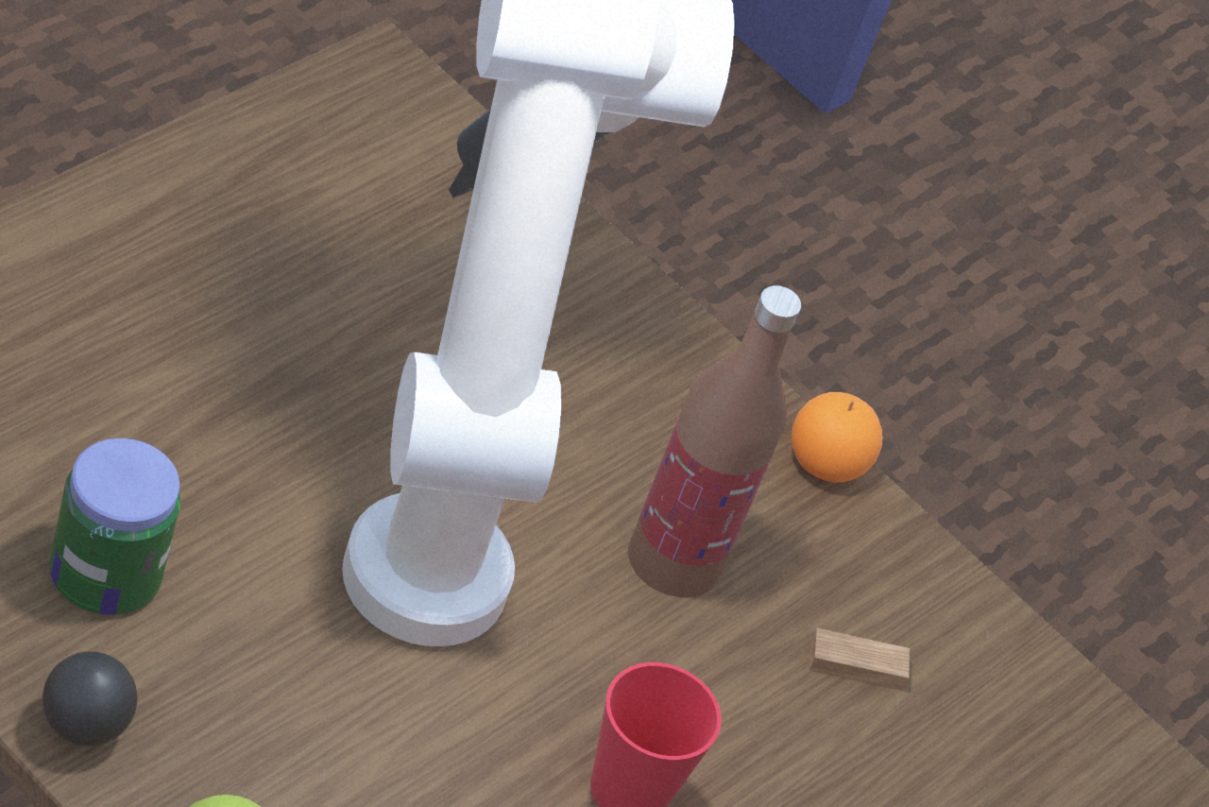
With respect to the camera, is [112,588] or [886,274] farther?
[886,274]

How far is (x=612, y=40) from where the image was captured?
232.8cm

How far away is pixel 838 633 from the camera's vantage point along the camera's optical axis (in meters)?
2.689

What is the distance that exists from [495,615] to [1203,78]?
7.901ft

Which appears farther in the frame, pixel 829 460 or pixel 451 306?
pixel 829 460

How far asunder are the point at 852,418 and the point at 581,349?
0.770 ft

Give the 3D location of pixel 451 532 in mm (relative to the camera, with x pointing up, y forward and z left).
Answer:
(-94, 2542, 112)

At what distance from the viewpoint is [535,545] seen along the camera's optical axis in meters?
2.695

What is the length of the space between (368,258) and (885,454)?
1.417 meters

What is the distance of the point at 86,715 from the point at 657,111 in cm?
58.8

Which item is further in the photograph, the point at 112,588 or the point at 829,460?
the point at 829,460

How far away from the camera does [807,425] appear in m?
2.777

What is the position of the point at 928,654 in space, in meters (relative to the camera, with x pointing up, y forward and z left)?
(-0.196, 2.719, -0.254)

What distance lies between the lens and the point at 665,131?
4434 mm

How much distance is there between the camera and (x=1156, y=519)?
4.193 metres

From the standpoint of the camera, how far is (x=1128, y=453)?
167.54 inches

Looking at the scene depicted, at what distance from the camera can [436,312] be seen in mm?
2832
